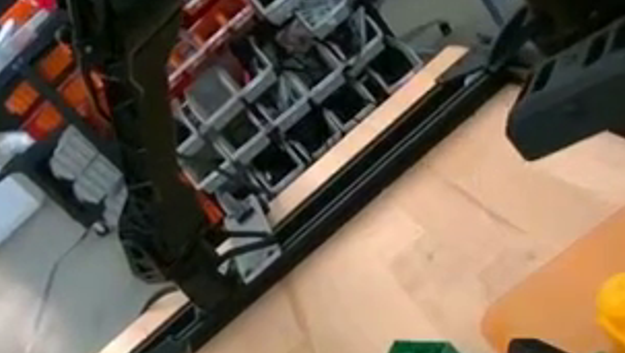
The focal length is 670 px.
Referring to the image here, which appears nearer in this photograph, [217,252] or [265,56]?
[217,252]

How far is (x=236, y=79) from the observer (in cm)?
229.3

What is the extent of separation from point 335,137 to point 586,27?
2.056 meters

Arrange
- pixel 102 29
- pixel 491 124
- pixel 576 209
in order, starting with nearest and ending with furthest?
pixel 102 29 → pixel 576 209 → pixel 491 124

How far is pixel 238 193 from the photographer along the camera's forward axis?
2366 millimetres

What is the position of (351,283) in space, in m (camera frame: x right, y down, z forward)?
(0.034, 0.096, 0.589)

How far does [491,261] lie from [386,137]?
0.252 metres

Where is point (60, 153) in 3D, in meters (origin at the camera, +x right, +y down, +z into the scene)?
(-0.990, -0.087, 2.593)

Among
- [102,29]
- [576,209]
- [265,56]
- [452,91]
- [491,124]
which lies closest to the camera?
[102,29]

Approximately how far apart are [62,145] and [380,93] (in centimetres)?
124.2

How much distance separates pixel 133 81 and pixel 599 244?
315mm

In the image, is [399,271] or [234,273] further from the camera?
[234,273]

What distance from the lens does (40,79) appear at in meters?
2.476

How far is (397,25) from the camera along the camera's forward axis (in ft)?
12.114

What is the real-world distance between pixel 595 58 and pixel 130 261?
0.517 meters

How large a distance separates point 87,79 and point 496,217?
0.322 m

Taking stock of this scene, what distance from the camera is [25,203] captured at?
16.546 ft

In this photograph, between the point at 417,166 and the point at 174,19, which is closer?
the point at 174,19

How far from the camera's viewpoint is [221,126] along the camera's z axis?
2285 mm

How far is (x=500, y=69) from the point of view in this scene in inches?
26.47

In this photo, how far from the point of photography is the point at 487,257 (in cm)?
49.4

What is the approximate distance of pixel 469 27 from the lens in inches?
121.34

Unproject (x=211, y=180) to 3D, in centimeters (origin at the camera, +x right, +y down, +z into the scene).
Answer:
(-35.5, 1.8, 232.9)
